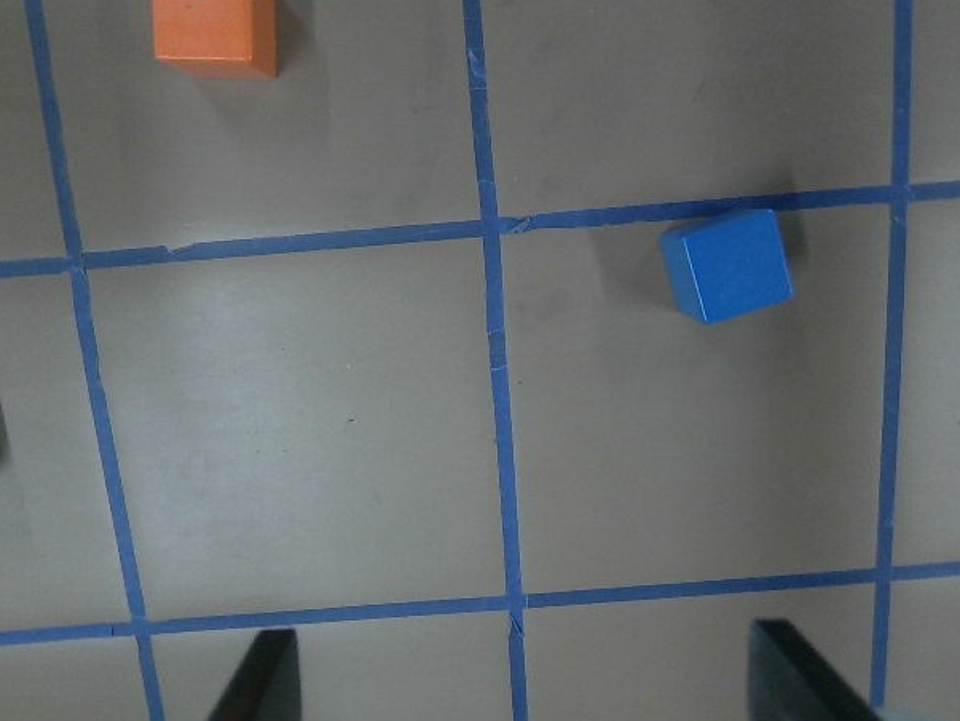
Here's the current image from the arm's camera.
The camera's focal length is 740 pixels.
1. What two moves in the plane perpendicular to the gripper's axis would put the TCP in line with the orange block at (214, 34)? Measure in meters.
Left: 0.136m, up: 0.203m
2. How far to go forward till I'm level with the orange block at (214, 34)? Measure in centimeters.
22.3cm
